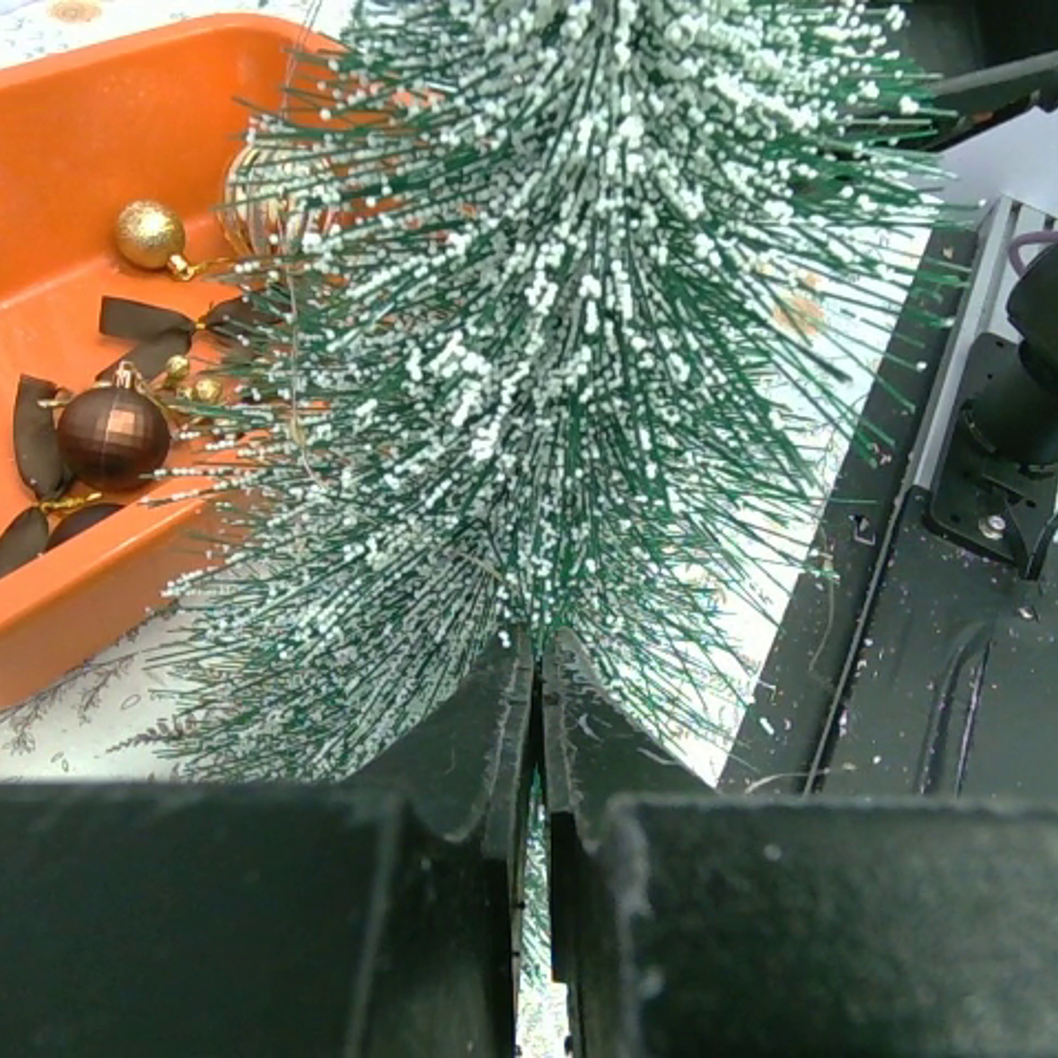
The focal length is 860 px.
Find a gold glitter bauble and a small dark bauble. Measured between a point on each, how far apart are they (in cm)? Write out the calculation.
Gold glitter bauble: pixel (148, 225), depth ≈ 48.2 cm
Small dark bauble: pixel (113, 430), depth ≈ 38.5 cm
Difference across the image ≈ 13.1 cm
Depth difference = 48.2 - 38.5 = 9.7 cm
Total distance = √(difference across the image² + depth difference²) = √(13.1² + 9.7²) = 16.3 cm
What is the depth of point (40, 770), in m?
0.339
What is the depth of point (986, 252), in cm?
68.3
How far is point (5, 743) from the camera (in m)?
0.343
